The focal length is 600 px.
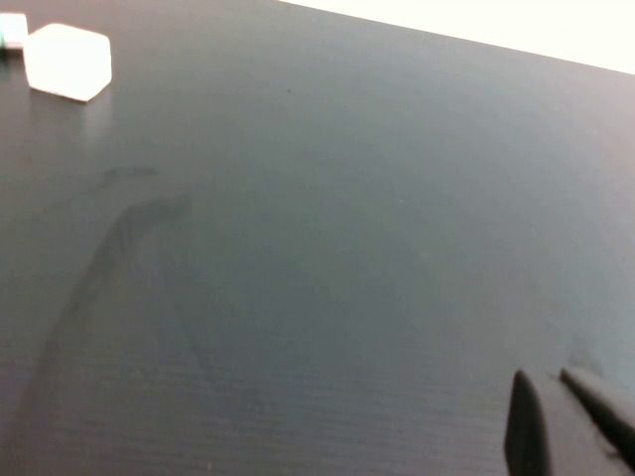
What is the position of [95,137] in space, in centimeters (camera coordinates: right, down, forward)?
(-12.0, -6.1, 34.0)

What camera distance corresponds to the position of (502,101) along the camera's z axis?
0.496 m

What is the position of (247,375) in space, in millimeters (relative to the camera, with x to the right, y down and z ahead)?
(-24, 52, 237)

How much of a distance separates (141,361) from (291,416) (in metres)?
0.061

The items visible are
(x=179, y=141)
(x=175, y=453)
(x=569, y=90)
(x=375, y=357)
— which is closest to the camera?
(x=175, y=453)

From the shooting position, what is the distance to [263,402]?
0.229m

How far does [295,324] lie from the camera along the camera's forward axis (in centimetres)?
26.2

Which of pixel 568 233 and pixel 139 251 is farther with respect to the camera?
pixel 568 233

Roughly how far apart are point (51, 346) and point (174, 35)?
309 mm

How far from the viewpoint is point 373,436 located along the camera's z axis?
0.227 metres

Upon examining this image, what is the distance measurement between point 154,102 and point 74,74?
4.8 centimetres

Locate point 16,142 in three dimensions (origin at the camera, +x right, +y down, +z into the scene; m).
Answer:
(-0.155, -0.055, 0.321)

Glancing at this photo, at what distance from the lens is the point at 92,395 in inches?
8.53

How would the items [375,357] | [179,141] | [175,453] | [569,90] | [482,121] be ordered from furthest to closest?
[569,90] > [482,121] > [179,141] > [375,357] > [175,453]

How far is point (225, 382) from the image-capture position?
9.14 inches

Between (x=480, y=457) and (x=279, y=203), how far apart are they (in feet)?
0.538

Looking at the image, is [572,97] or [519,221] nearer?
[519,221]

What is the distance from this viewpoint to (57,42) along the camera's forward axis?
1.164ft

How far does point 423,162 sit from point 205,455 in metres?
0.250

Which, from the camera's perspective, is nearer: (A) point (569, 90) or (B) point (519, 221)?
(B) point (519, 221)

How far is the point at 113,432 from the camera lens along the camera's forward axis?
20.7 cm

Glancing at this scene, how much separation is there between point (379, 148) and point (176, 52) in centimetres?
17.1

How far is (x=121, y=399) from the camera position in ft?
0.714
